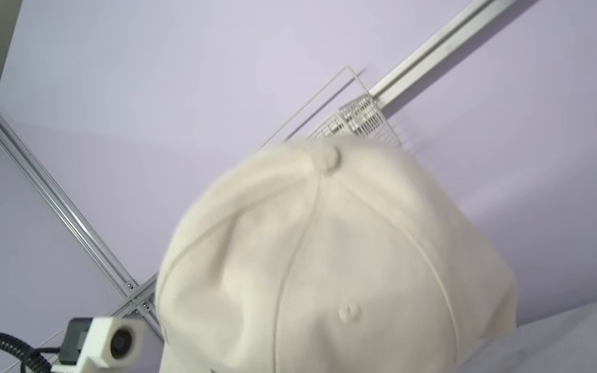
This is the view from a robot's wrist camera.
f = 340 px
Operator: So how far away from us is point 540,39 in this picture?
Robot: 40.3 centimetres, roughly.
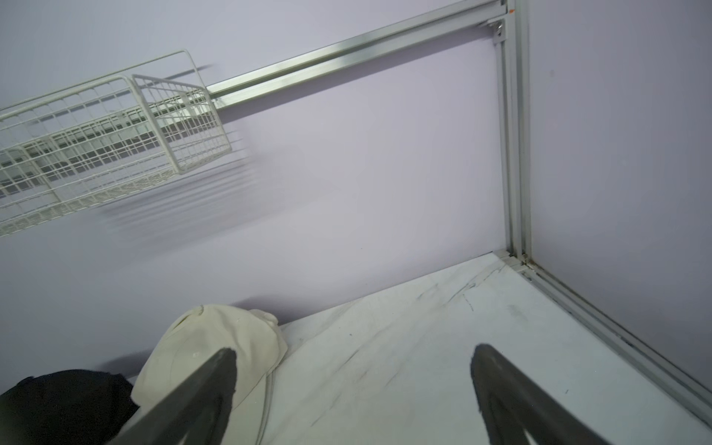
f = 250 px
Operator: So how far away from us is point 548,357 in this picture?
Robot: 30.8 centimetres, roughly.
